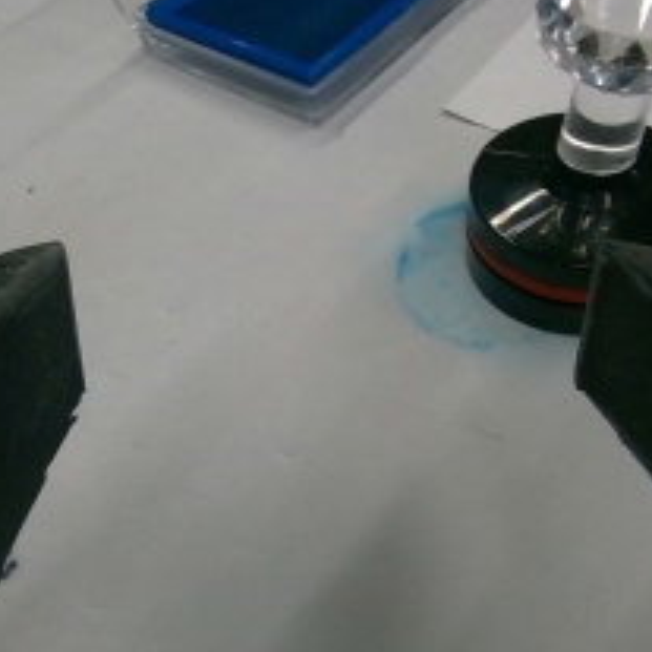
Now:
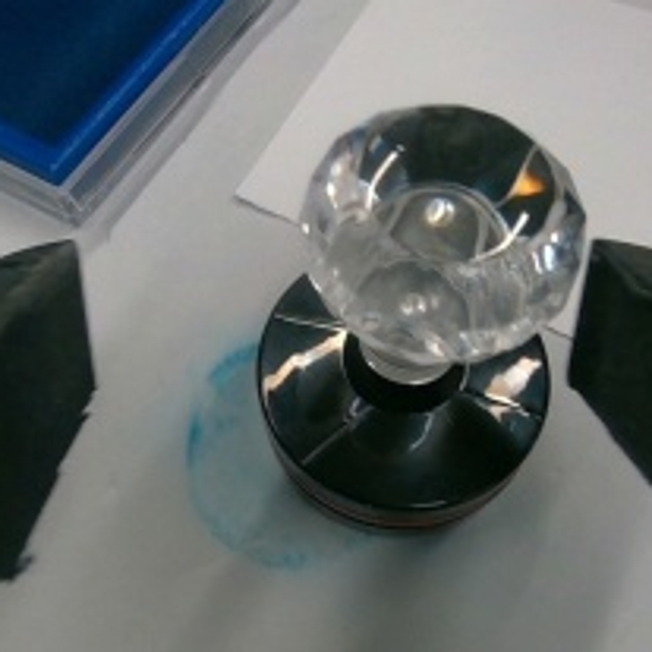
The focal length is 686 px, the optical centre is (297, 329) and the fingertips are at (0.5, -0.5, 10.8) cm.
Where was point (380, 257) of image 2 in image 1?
[594, 28]
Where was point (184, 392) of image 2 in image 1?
[396, 232]
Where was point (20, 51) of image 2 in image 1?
[286, 8]
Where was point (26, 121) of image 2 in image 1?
[289, 48]
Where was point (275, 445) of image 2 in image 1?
[471, 265]
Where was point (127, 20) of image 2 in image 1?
out of view
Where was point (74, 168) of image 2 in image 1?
[324, 75]
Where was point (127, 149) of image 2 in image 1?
[360, 76]
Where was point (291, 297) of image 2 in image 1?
[500, 142]
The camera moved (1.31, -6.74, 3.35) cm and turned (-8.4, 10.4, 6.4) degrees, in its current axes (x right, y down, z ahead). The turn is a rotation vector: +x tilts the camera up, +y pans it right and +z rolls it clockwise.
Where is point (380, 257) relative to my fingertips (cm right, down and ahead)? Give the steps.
In image 1: (594, 28)
Lens distortion: small
Without the rotation = (594, 28) rotated by (8.4, -10.4, -6.4) degrees = (432, -105)
Parallax in y = -105 - 257 = -362 px
Pixels from centre = -105 - 329 = -434 px
Depth = (focal length * move down - pixels from centre * move ahead) / parallax = (686 * (-6.74) - (-434) * 3.35) / (-362) = (-4623.64 - (-1453.9)) / (-362) = -3169.74 / (-362) = 8.8 cm
Right of the camera = (x - centre x) * depth / focal length = (380 - 297) * 8.8 / 686 = 1.1 cm
Down from the camera = (y - centre y) * depth / focal length = (257 - 329) * 8.8 / 686 = -0.9 cm
From the fingertips = (right, down, depth) - fingertips = (1.1, -0.9, 8.8) - (0.5, -0.5, 10.8) = (0.6, -0.4, -2.0) cm
Between the fingers? maybe
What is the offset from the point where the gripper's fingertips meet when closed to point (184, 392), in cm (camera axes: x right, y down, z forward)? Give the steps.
In image 1: (396, 232)
Lens distortion: small
Without the rotation = (396, 232) rotated by (8.4, -10.4, -6.4) degrees = (255, 124)
Parallax in y = 124 - 392 = -268 px
Pixels from centre = 124 - 329 = -205 px
Depth = (focal length * move down - pixels from centre * move ahead) / parallax = (686 * (-6.74) - (-205) * 3.35) / (-268) = (-4623.64 - (-686.75)) / (-268) = -3936.89 / (-268) = 14.7 cm
Right of the camera = (x - centre x) * depth / focal length = (184 - 297) * 14.7 / 686 = -2.4 cm
Down from the camera = (y - centre y) * depth / focal length = (392 - 329) * 14.7 / 686 = 1.3 cm
From the fingertips = (right, down, depth) - fingertips = (-2.4, 1.3, 14.7) - (0.5, -0.5, 10.8) = (-2.9, 1.8, 3.9) cm
Between the fingers? no
